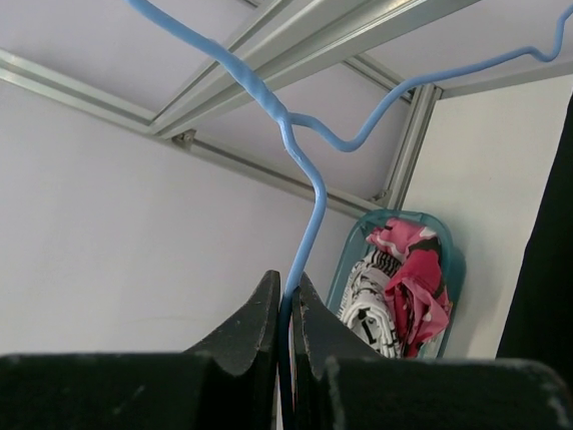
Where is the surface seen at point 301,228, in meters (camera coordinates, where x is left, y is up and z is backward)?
(-0.029, -0.026, -0.767)

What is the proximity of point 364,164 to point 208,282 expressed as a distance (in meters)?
0.396

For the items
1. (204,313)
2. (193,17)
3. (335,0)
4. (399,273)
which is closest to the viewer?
(335,0)

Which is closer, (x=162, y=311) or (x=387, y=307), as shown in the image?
(x=387, y=307)

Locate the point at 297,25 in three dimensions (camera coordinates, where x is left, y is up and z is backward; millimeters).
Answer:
(-4, 75, -157)

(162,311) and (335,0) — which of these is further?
(162,311)

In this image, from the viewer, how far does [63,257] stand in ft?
2.017

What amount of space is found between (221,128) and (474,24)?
1.403 ft

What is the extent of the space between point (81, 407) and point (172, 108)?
41.7 cm

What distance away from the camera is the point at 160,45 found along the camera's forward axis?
2.070 ft

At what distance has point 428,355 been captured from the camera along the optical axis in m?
0.557

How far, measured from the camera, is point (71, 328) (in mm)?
627

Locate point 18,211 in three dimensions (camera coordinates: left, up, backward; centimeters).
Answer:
(39.6, 0.4, -58.4)

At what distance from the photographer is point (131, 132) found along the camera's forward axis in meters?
0.624

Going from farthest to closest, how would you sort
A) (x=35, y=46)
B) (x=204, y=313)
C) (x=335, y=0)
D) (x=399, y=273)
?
(x=204, y=313), (x=35, y=46), (x=399, y=273), (x=335, y=0)

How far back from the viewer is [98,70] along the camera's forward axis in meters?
0.596

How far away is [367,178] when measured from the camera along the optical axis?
83.3cm

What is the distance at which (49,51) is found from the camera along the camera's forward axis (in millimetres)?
568

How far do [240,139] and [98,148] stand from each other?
0.231m

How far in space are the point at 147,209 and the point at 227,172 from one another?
5.87 inches

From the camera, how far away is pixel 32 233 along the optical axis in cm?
59.4

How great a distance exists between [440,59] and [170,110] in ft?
1.688

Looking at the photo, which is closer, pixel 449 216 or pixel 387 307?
pixel 387 307
